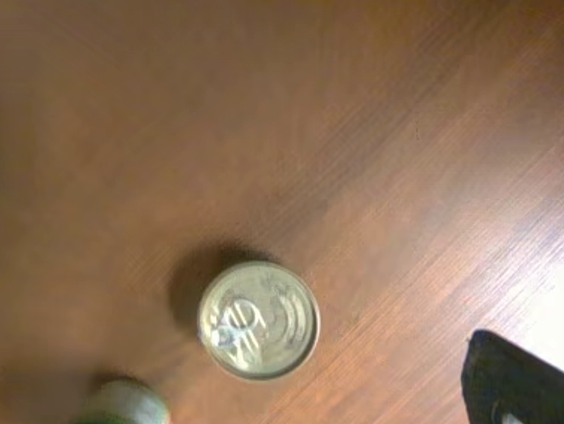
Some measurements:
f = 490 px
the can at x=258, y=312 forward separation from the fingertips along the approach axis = 0.176 m.
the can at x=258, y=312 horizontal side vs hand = Right.
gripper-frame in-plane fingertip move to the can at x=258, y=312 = Right 0.026 m and down 0.136 m.
